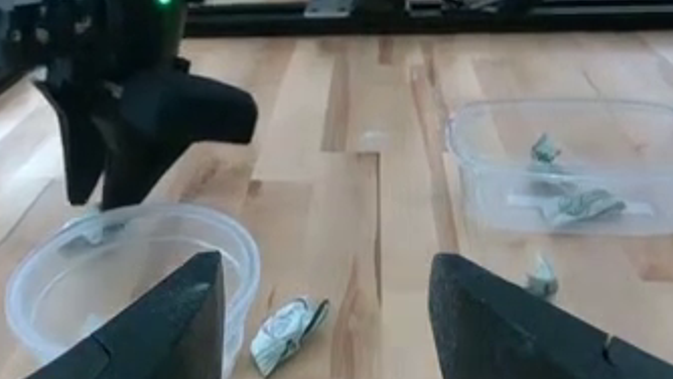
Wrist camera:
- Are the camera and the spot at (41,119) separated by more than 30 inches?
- Nope.
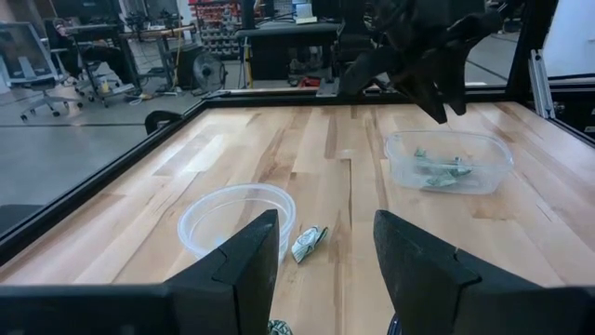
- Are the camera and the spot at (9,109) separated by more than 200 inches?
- Nope.
